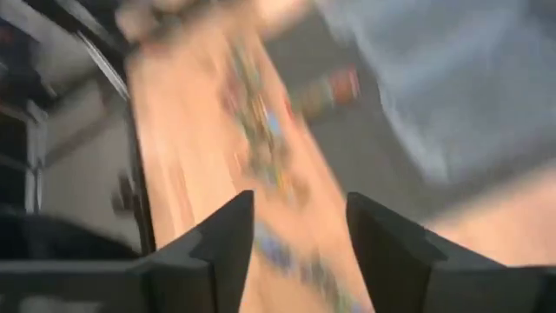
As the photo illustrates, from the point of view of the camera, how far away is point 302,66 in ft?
1.666

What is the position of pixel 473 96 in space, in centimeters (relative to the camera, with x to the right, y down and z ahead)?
(26.3, -7.7, 37.4)

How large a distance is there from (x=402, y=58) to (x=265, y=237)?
35.1cm

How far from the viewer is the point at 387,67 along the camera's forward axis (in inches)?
17.37

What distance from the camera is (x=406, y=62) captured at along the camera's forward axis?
43.2 cm

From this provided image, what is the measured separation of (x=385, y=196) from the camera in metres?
0.385

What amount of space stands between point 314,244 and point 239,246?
0.348 m

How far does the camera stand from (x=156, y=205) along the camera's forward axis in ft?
1.794

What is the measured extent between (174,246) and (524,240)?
0.399 metres

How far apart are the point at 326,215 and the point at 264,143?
16.4 cm

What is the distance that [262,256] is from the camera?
42.7 cm

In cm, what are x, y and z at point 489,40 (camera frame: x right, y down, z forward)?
(29.8, -15.9, 39.0)

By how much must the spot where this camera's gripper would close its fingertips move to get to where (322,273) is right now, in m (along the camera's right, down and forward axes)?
(0.052, 0.146, 0.276)

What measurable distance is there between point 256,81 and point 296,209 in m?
0.260

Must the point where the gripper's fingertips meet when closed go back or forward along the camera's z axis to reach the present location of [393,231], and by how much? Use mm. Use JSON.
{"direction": "back", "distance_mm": 38}

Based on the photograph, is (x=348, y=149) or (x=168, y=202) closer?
(x=348, y=149)

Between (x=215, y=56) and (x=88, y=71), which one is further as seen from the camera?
(x=88, y=71)

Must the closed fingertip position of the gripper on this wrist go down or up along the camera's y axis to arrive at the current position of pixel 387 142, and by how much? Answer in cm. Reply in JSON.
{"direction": "up", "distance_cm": 3.6}

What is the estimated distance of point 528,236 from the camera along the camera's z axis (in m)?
0.312

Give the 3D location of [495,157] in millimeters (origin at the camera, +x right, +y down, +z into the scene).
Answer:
(270, 5, 344)

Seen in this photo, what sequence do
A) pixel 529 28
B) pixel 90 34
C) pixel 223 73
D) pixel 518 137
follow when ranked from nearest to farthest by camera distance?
pixel 518 137, pixel 529 28, pixel 223 73, pixel 90 34

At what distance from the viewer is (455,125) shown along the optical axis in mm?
372

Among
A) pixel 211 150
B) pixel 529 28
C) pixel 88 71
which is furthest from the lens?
pixel 88 71

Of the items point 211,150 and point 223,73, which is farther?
point 223,73

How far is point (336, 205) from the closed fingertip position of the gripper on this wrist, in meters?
0.313

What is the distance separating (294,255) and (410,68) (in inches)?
13.04

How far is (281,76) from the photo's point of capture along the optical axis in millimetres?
520
